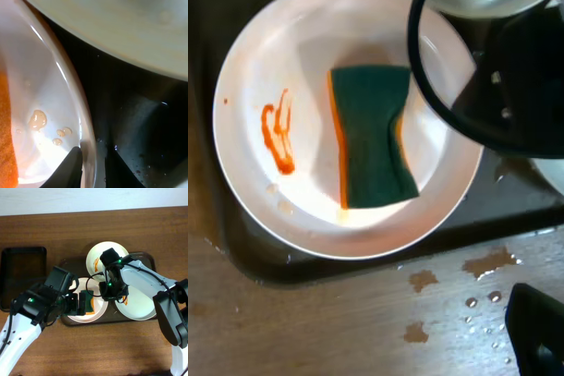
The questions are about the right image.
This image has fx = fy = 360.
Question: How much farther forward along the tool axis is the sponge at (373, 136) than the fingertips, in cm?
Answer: 14.5

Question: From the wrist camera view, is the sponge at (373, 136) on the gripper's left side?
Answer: Nope

